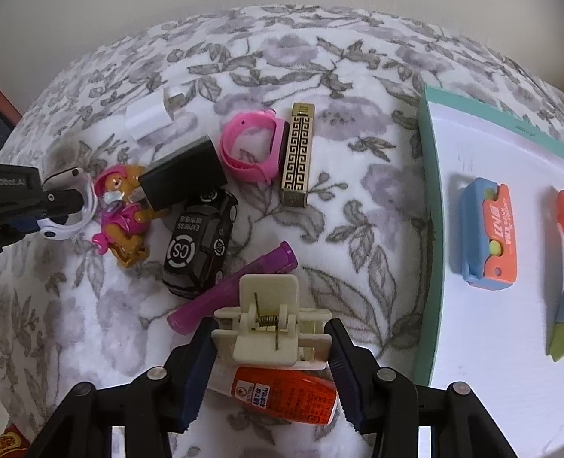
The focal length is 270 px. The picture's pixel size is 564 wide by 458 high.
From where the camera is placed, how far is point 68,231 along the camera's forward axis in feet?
0.47

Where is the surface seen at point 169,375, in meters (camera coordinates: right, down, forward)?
(-0.034, 0.044, 0.066)

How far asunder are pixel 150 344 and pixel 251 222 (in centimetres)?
10.4

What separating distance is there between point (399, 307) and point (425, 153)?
0.11 metres

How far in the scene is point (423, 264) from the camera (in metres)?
0.14

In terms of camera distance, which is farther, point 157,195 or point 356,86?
point 356,86

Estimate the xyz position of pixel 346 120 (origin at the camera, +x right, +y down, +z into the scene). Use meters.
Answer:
(0.052, -0.087, 0.195)

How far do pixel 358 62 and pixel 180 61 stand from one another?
22.1 cm

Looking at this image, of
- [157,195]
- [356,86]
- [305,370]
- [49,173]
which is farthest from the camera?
[49,173]

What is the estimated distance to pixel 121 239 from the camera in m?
0.15

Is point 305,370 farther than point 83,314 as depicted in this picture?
No

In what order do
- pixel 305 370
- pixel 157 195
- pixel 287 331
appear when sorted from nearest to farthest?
pixel 287 331, pixel 305 370, pixel 157 195

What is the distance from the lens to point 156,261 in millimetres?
166

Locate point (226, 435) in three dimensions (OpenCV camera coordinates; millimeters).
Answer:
(-31, 119, 116)

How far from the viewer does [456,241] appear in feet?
0.47

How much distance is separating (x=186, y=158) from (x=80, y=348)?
0.17m

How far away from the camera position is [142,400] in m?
0.05

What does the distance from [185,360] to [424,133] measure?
0.20 meters

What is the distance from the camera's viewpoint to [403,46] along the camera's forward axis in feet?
0.78

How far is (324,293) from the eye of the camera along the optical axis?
14.5cm

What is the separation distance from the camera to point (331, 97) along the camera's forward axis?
0.21m

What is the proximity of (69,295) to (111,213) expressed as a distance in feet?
0.31
